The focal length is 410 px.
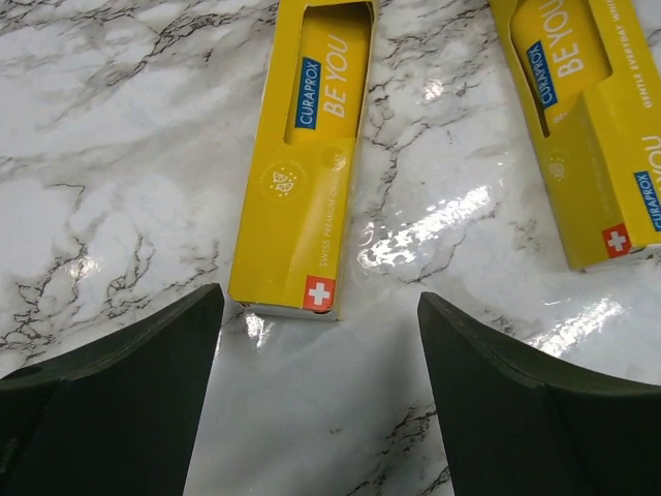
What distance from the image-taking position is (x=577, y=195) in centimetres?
15.6

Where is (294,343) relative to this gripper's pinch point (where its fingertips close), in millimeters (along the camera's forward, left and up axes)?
(10, 9, -17)

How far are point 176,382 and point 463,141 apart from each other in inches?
5.95

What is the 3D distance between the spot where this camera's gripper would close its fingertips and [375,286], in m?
0.03

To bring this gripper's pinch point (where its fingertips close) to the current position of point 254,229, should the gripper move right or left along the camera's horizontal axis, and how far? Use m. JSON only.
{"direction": "left", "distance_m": 0.020}

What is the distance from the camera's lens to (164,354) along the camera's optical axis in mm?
107

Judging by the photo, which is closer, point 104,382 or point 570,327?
point 104,382

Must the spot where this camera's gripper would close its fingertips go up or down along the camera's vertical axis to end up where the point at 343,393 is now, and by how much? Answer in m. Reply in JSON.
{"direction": "down", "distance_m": 0.035}

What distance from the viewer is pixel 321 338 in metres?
0.16

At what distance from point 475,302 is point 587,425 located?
0.12m

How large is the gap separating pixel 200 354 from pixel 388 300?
74mm

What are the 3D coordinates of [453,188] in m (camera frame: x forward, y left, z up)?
(0.176, -0.053, 0.028)

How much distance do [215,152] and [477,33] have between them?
0.14 metres

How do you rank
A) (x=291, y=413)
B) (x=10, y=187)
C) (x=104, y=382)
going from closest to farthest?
(x=104, y=382) < (x=291, y=413) < (x=10, y=187)

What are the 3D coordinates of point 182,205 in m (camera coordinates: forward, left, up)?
(0.172, 0.065, 0.020)

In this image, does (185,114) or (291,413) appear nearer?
(291,413)

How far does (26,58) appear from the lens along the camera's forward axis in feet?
0.62

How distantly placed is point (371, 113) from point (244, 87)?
0.197ft

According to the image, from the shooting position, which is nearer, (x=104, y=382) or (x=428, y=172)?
(x=104, y=382)

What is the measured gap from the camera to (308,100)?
154mm

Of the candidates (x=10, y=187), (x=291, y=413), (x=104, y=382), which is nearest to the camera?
(x=104, y=382)

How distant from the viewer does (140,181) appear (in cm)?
17.5

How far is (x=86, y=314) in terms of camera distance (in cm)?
16.1

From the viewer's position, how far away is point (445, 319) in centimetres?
11.6

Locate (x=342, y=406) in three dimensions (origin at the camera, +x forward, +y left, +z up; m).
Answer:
(0.154, -0.003, -0.059)

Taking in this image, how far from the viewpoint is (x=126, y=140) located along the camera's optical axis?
0.589ft

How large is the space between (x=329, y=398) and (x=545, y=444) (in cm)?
10.2
